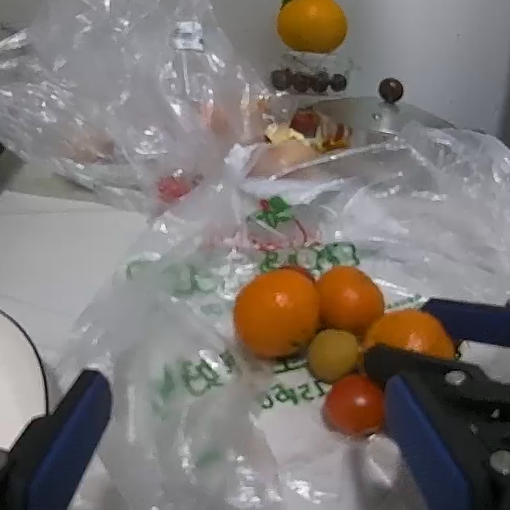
### Suppose a robot drags the plastic bag at x=125, y=90 a little to the left. Relative to the image, is that away from the centre or toward the centre?
away from the centre

### An arm moving in from the image's right side grabs the first object it reaches horizontally. Which is it, the red tomato at x=354, y=400 or the orange at x=275, y=312?
the red tomato

### To set a sponge in the same half of the image as the part of the plastic bag at x=125, y=90, should the robot put it in the right or left half?
left

